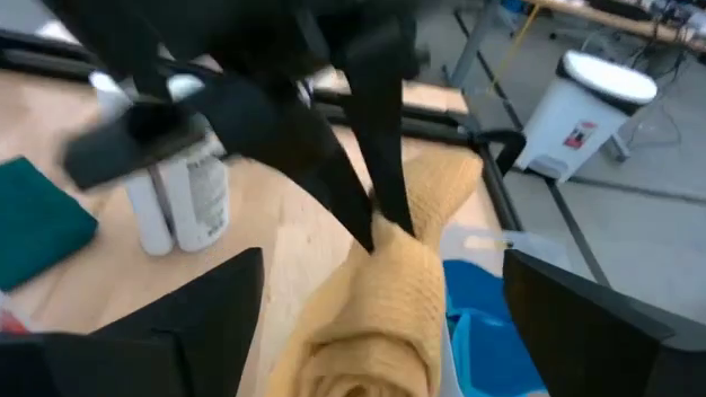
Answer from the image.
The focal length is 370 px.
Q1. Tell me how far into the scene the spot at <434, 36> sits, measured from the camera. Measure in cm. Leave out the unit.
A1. 326.0

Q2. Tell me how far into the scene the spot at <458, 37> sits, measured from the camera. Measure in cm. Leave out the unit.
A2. 336.4

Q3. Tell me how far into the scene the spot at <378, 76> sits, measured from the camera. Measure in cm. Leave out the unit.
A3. 11.7

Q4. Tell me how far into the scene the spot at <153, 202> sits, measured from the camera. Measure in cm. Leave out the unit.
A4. 32.1

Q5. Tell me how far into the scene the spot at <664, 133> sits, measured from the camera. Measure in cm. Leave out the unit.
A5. 293.3

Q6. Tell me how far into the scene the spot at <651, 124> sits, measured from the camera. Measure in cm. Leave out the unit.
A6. 299.8

